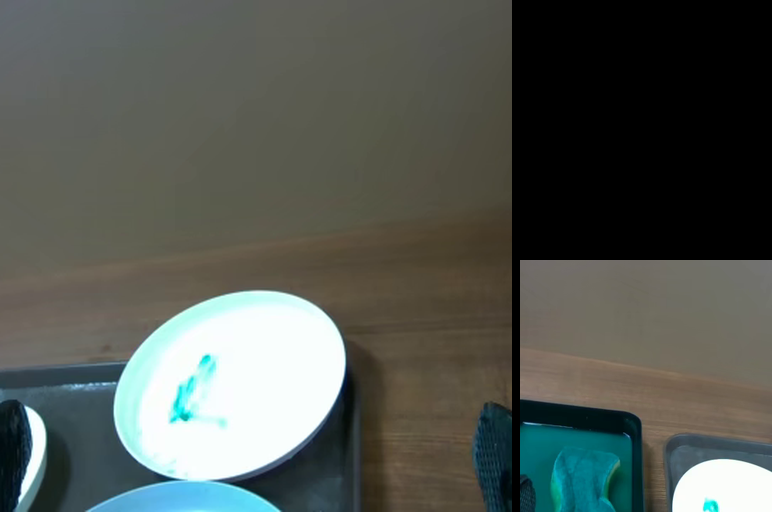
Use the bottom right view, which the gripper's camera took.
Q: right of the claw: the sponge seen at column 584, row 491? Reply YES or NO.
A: NO.
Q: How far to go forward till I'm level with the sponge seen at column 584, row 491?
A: Measured along the approach axis, the fingertips are short of the sponge seen at column 584, row 491 by 11.2cm.
